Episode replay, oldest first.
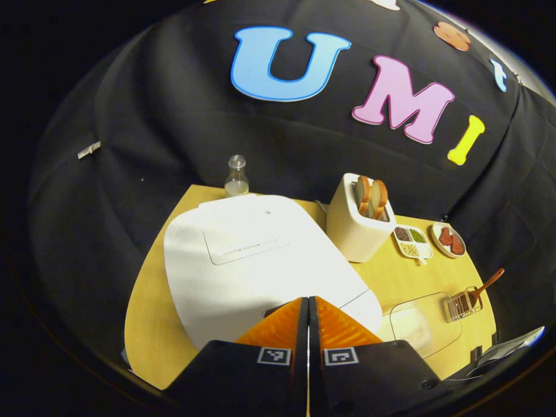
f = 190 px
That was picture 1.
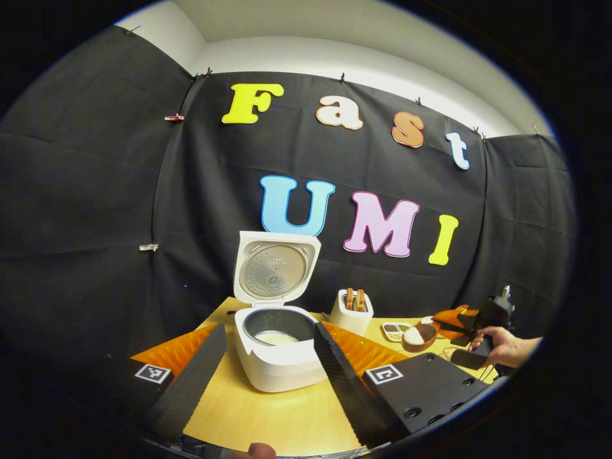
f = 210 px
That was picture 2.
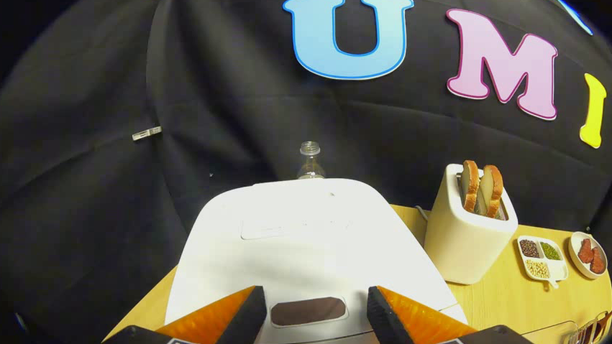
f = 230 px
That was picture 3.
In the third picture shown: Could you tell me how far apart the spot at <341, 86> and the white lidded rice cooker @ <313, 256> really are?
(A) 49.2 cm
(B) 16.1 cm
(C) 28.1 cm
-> A
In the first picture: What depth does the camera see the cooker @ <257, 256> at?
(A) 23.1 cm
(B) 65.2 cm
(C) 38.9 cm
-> A
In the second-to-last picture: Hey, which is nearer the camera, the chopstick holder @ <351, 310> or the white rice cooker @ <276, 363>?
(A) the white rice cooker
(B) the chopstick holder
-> A
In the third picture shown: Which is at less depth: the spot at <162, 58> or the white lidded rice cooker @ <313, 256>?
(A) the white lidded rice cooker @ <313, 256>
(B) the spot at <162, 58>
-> A
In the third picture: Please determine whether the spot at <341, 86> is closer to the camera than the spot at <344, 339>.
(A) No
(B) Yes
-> A
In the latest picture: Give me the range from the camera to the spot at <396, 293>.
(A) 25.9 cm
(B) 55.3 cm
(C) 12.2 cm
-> C
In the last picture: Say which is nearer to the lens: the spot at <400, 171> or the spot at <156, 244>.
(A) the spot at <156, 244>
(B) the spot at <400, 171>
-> B
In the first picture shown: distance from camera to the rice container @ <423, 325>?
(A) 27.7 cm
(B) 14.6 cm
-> A
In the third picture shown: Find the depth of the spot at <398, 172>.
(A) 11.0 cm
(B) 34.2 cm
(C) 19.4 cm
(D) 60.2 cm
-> D
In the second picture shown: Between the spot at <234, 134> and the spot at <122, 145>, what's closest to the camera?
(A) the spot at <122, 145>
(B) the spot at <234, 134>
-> A
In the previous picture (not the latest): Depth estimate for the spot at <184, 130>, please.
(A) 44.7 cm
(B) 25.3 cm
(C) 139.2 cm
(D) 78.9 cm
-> D
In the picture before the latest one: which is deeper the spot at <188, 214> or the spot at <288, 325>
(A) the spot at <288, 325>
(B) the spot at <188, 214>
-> B
